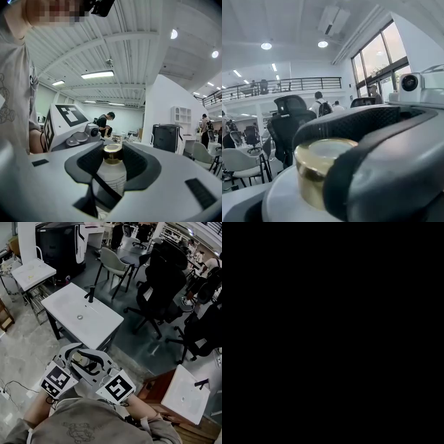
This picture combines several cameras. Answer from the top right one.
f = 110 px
**Question:** What distance separates the spot at (253, 39) from the camera?
**Answer:** The distance between the lens and the spot at (253, 39) is 4.55 metres.

**Question:** The spot at (341, 48) and the spot at (236, 87): distance?
**Answer:** The actual distance between the spot at (341, 48) and the spot at (236, 87) is close to 6.51 metres.

**Question:** Give me the range from the camera to the spot at (257, 112).
**Answer:** The distance between the camera and the spot at (257, 112) comes out to 5.39 metres.

**Question:** is the spot at (294, 32) closer than 2 metres to the camera
**Answer:** nope

